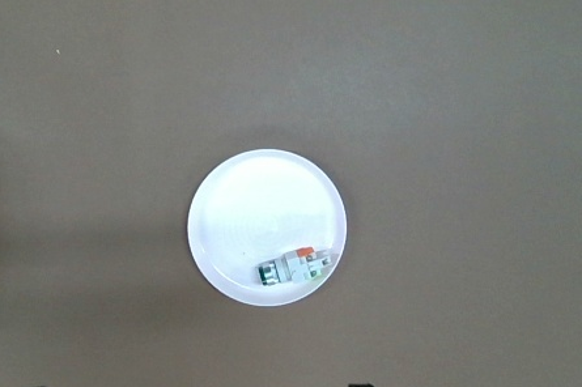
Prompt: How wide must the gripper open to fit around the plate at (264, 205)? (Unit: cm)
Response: about 18.6 cm

